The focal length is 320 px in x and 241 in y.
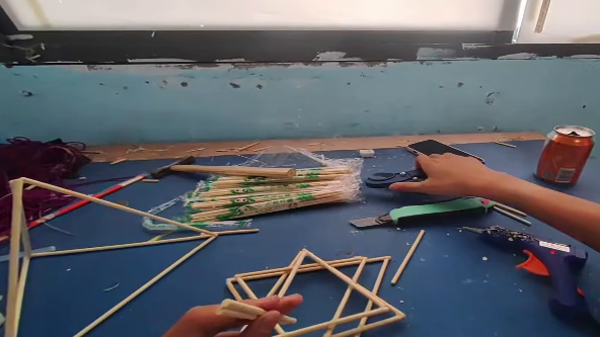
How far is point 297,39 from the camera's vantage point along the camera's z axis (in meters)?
0.641

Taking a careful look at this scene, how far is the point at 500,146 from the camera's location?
570 millimetres

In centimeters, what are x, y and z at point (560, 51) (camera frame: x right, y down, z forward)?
(56.9, -34.3, 57.1)

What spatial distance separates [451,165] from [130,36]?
673mm

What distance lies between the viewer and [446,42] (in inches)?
23.55

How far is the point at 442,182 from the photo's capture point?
1.255 feet

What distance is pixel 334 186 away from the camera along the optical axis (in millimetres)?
476

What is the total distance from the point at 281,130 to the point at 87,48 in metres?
0.400

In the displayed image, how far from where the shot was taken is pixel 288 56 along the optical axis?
66.4cm

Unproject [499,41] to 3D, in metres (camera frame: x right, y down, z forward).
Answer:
(0.420, -0.360, 0.584)

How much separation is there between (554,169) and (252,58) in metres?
0.623

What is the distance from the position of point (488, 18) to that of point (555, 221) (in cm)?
57.0

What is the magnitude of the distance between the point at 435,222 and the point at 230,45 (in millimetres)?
586

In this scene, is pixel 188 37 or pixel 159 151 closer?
pixel 188 37

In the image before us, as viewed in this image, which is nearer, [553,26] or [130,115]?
[553,26]

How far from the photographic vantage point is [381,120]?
0.729 metres

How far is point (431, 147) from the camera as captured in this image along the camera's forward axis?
0.596m

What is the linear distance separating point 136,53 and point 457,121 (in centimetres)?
70.0

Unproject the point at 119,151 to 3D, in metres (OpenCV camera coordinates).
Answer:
(-0.350, -0.049, 0.767)

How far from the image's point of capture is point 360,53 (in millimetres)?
635
